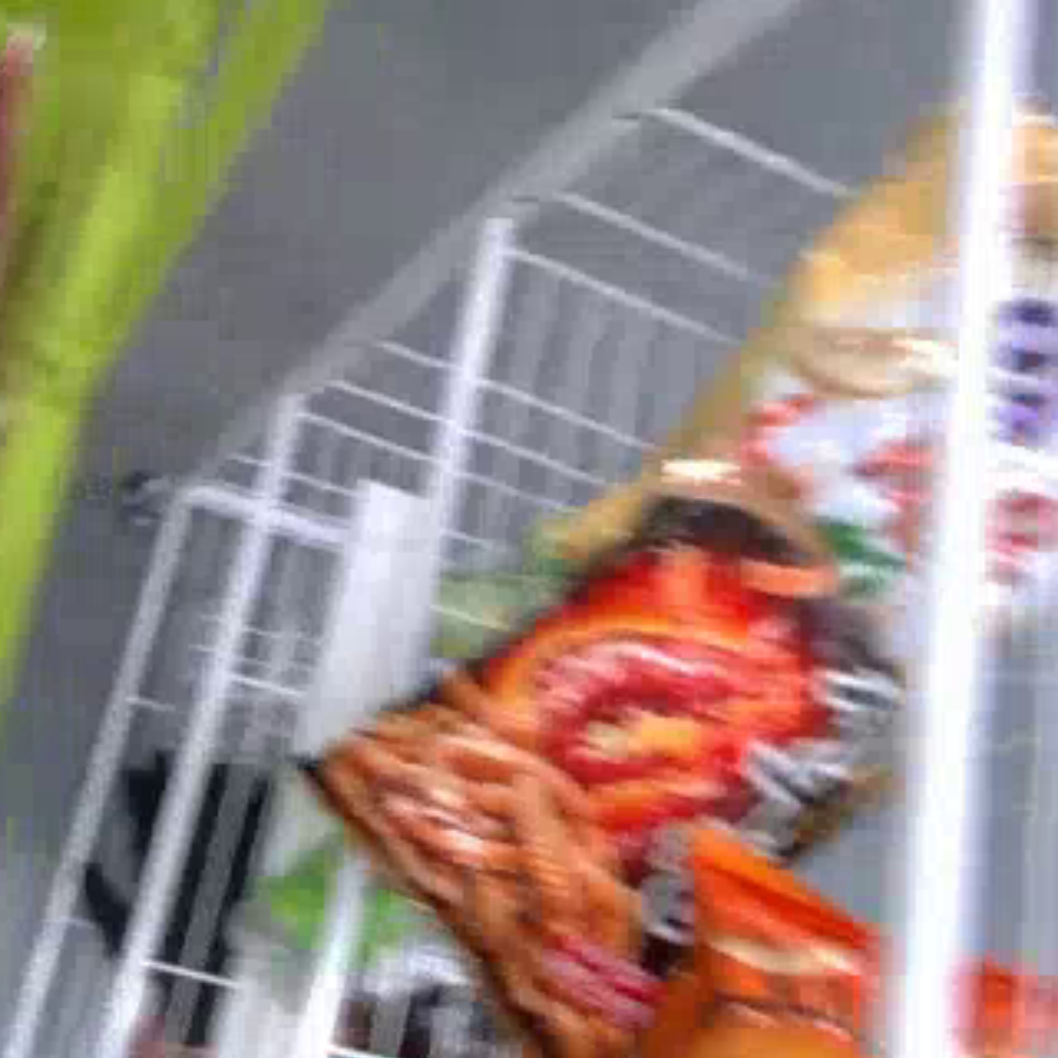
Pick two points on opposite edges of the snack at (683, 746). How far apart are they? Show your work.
Actual span ~ 18.4 cm
Endpoints: (454, 927), (854, 612)
Apparent span = sqrt((854 - 454)**2 + (927 - 612)**2) = 509 px
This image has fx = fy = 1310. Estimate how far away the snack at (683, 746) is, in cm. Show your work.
Distance from the camera = focal length * actual span / apparent span = 1310 * 18.4 / 509 = 47.4 cm
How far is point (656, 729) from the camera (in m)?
0.45
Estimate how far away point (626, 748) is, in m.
0.45
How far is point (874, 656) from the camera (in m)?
0.49
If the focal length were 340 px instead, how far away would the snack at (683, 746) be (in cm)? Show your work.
Distance from the camera = focal length * actual span / apparent span = 340 * 18.4 / 509 = 12.3 cm
